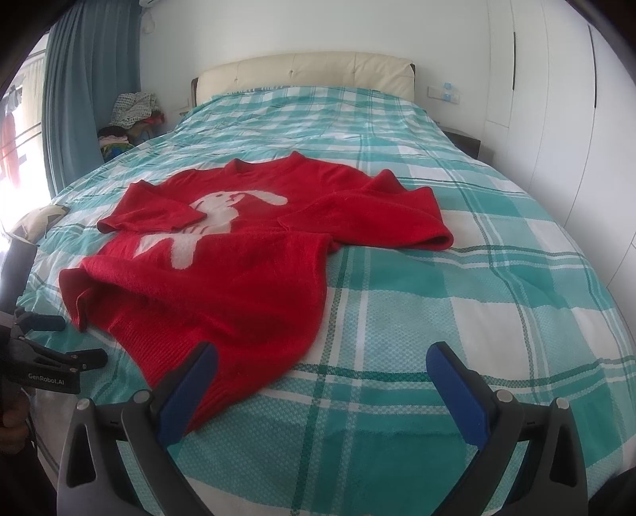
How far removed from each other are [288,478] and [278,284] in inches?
5.22

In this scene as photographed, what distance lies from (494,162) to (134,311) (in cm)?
194.6

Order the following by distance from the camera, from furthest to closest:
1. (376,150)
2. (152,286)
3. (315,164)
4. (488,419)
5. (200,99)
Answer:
(200,99) > (376,150) > (315,164) > (152,286) > (488,419)

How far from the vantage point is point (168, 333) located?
0.150m

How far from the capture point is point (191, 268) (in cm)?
20.0

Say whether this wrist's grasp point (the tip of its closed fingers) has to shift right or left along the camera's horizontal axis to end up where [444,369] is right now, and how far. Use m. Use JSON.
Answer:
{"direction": "right", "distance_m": 0.049}

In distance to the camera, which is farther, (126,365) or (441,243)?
(441,243)

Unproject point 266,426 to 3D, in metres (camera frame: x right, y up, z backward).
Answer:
(-0.030, -0.083, -0.112)

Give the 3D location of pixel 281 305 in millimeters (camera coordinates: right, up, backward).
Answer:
(-28, -23, -170)

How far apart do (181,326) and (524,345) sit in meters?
0.262

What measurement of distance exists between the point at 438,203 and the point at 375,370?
10.14 inches

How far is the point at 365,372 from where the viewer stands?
13.4 centimetres

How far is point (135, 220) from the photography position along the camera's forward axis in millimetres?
294

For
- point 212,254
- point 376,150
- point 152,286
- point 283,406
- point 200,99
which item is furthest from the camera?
point 200,99

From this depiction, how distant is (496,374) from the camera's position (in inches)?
4.88

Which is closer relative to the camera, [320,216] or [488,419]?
[488,419]

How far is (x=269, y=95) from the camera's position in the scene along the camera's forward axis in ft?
3.837

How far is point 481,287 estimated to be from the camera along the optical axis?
0.187m

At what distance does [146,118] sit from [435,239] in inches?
94.61

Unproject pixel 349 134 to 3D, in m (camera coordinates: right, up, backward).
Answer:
(0.085, 0.416, -0.649)

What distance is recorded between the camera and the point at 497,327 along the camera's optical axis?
152 millimetres

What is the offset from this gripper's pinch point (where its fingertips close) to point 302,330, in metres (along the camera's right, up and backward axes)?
(-0.013, -0.001, -0.026)

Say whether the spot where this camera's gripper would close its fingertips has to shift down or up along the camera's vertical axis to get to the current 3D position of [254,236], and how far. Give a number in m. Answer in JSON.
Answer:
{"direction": "up", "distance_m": 0.068}

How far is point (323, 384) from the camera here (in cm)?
13.0

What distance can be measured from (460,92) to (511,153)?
615 millimetres

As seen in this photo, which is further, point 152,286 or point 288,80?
point 288,80

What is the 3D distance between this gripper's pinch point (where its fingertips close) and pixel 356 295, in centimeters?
6.2
